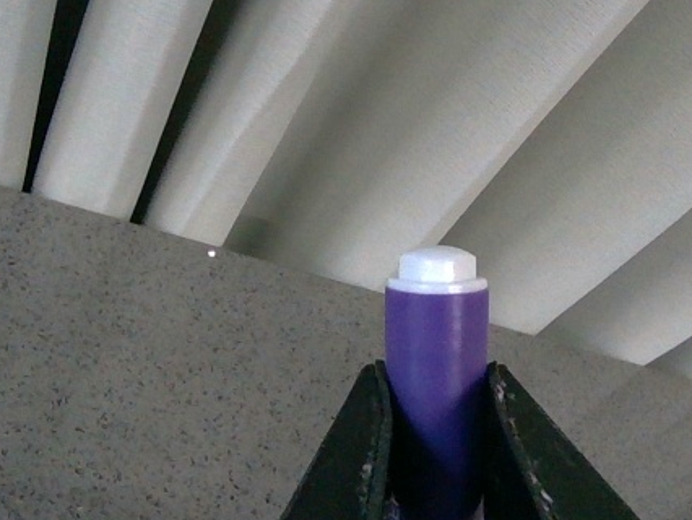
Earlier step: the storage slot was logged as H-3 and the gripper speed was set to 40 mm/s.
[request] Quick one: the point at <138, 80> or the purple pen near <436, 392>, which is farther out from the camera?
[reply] I think the point at <138, 80>.
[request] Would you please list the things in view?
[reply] Purple pen or marker, dark gripper fingers, speckled grey surface, pale vertical folds
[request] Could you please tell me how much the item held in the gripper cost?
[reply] The photo can't show its price.
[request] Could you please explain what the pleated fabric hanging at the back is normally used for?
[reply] It is normally used to cover a window or screen off an area.
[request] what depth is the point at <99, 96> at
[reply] Depth: 30.7 cm.
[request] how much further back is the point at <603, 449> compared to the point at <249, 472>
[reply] Looks like 15.1 cm.
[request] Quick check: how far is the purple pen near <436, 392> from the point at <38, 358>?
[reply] My estimate is 24.9 cm.
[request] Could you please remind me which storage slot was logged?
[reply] H-3
